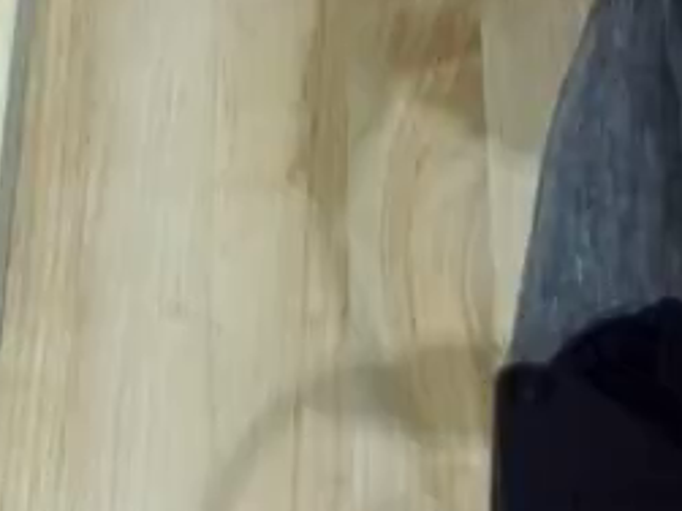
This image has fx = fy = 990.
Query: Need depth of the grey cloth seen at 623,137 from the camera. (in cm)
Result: Close to 21.8 cm.
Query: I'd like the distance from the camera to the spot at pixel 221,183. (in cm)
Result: The spot at pixel 221,183 sits about 33.2 cm away.
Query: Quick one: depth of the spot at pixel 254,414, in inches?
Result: I'd say 12.2 in.
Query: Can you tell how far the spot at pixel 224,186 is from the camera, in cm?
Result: 33.1 cm from the camera.
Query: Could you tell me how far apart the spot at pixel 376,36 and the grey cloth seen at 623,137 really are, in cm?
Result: Roughly 13.0 cm.
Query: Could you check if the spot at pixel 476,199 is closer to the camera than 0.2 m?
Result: No
